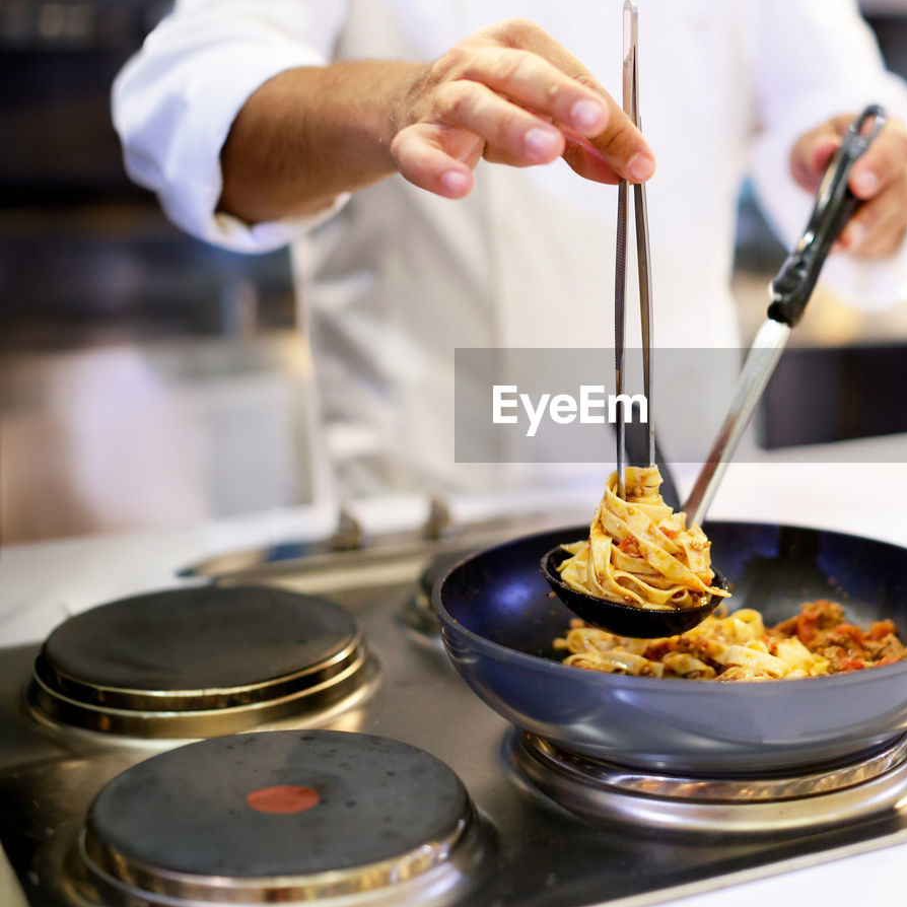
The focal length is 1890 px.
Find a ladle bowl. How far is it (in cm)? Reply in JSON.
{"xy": [626, 612], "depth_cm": 101.0}
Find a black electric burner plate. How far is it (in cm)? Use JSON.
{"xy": [278, 805], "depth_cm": 90.4}
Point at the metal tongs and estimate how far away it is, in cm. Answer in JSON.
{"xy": [640, 270], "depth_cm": 99.2}
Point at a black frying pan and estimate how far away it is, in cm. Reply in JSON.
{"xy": [706, 711], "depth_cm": 90.2}
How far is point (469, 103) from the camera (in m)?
1.014
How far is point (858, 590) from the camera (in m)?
1.161
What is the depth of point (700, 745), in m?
0.915
